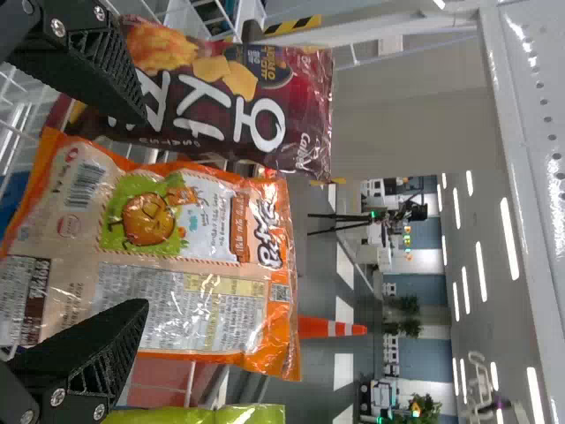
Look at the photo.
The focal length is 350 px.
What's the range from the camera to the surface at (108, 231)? 219 millimeters
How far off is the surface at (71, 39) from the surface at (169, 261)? 152 millimeters
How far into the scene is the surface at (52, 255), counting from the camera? 211 millimeters
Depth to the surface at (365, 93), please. 1726 millimeters
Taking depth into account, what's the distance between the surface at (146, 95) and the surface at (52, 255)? 150 millimeters
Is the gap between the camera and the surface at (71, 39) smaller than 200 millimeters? Yes
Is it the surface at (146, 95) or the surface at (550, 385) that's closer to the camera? The surface at (550, 385)
